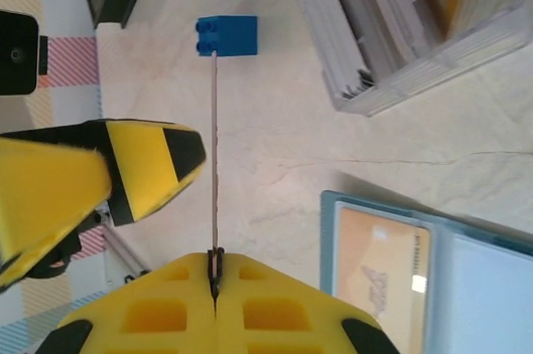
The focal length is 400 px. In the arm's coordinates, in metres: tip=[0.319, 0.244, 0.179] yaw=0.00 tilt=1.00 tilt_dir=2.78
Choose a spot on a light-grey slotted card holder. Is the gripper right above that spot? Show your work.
Light-grey slotted card holder: at (335, 55)
Going straight down, the gripper lands at: (508, 165)
Offset right in the image ≈ -0.057 m
Offset up in the image ≈ 0.053 m
Image right, in the arm's axes = (cos(yaw), sin(yaw)) = (cos(0.00), sin(0.00)) = (1.000, 0.000)
Image up, in the arm's axes = (-sin(yaw), cos(yaw)) = (0.000, 1.000)
Move = offset right × image right + offset up × image up = -0.057 × (1.000, 0.000) + 0.053 × (0.000, 1.000) = (-0.057, 0.053) m
New position = tip + move = (0.319, 0.244) + (-0.057, 0.053) = (0.262, 0.297) m
Length of the move = √((-0.057)² + 0.053²) = 0.078 m
Lined up (within 0.02 m)? 0.078 ≥ 0.02, so no
